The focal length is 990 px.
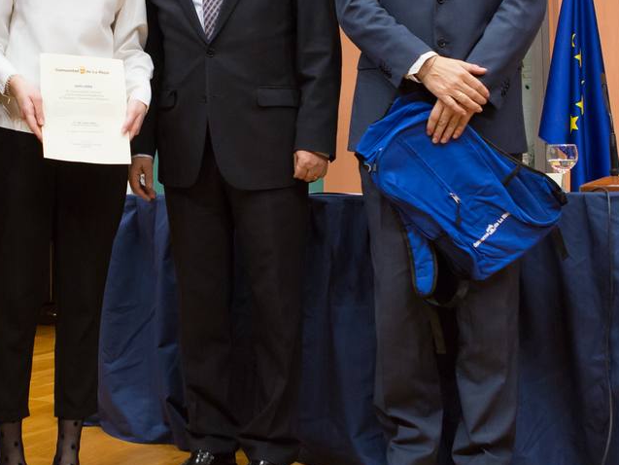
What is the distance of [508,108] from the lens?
2123 millimetres

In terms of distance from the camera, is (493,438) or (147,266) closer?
(493,438)

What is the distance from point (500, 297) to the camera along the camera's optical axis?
6.80ft

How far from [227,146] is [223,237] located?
0.23 meters

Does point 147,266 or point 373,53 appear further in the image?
point 147,266

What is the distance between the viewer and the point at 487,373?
6.84 ft

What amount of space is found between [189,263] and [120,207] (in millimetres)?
215

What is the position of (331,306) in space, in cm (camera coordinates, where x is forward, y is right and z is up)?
(247, 6, -18)

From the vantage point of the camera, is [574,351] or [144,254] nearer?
[574,351]

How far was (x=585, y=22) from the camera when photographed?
11.5 feet

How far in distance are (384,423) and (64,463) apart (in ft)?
2.28

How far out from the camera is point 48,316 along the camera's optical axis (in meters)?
5.37

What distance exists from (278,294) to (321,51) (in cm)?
56

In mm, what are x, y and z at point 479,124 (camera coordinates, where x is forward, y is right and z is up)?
(2098, 363, 231)

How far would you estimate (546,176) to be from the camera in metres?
2.04

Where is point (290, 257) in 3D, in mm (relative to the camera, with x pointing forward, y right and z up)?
(2239, -43, -54)

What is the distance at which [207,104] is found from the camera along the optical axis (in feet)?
7.18

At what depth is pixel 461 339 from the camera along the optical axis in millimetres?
2125

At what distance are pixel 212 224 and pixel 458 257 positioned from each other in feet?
1.91

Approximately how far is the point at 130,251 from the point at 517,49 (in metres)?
1.33

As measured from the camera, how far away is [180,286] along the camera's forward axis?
7.57 ft
